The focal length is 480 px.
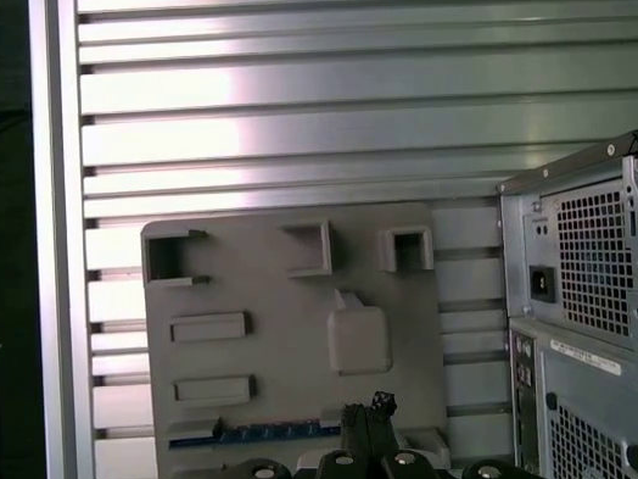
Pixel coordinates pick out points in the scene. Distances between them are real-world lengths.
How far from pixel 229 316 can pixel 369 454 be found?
23.5 centimetres

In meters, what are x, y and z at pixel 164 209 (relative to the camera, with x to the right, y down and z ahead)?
(-0.118, -0.023, 0.373)

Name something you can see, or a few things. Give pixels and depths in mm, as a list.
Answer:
- grey plastic fixture (408, 341): 361 mm

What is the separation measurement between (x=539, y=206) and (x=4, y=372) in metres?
1.285

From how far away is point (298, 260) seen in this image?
36.3 centimetres

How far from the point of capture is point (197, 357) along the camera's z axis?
1.184ft

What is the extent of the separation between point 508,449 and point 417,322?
0.395 feet

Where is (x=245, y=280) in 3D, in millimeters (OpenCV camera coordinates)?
(-55, 31, 363)

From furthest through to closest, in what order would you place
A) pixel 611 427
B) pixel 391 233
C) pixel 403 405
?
pixel 403 405 → pixel 391 233 → pixel 611 427

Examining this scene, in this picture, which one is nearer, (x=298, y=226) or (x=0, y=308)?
(x=298, y=226)

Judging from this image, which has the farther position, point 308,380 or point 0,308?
point 0,308

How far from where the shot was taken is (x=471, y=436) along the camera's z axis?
0.363 meters

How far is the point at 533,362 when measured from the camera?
316 mm

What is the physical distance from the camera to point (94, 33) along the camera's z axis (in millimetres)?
378

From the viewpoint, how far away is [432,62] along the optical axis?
0.372 m

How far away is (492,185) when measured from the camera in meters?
0.368

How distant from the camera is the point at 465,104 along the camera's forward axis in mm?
371

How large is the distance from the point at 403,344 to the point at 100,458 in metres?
0.245
